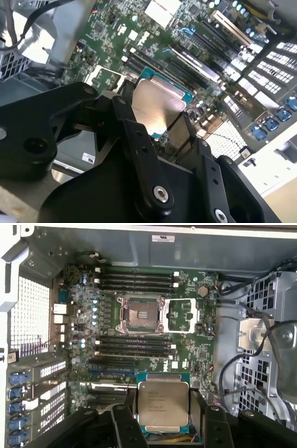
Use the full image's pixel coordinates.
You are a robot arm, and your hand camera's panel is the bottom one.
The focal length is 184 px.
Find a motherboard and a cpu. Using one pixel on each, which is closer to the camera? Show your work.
Motherboard: pixel (139, 341), depth ≈ 36.0 cm
Cpu: pixel (163, 403), depth ≈ 15.4 cm
Depths: 15.4 < 36.0
Closer to the camera: cpu
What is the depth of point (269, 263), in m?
0.303
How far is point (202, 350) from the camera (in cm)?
36.4
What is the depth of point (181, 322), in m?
0.361
